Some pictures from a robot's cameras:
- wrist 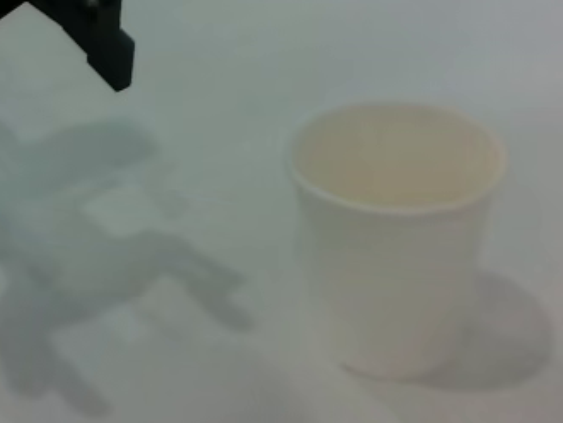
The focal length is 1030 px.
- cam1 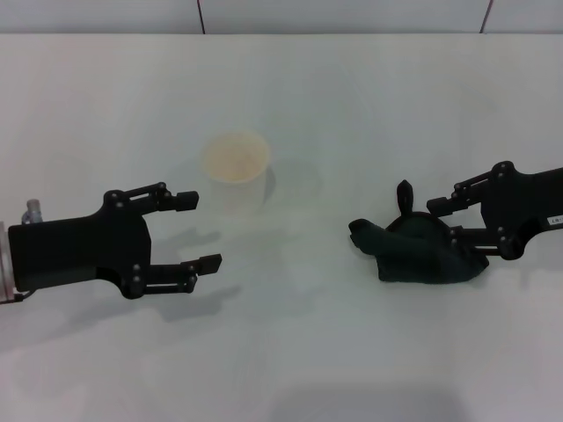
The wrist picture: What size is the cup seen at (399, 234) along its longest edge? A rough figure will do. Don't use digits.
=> Four inches
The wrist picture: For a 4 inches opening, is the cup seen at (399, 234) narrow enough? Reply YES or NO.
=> YES
